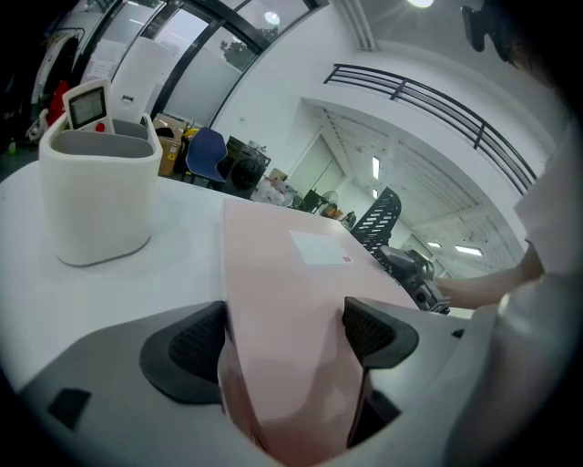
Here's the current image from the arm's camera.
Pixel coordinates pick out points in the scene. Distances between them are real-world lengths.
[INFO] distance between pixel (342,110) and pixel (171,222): 121.3 inches
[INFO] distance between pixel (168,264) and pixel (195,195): 6.6 inches
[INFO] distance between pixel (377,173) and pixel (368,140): 37.6 inches
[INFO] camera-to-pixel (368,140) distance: 103.1 inches
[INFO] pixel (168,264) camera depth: 4.1 inches
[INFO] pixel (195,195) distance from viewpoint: 8.8 inches
